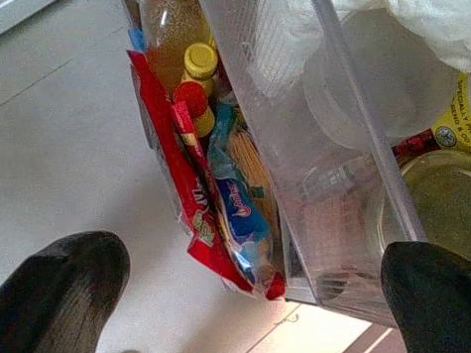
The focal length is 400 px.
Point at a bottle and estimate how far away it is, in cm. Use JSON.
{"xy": [200, 57], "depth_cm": 40.4}
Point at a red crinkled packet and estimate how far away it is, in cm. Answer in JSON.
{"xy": [207, 248], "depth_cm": 40.8}
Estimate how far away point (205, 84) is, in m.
0.420
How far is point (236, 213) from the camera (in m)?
0.405
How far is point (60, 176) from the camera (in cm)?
66.1
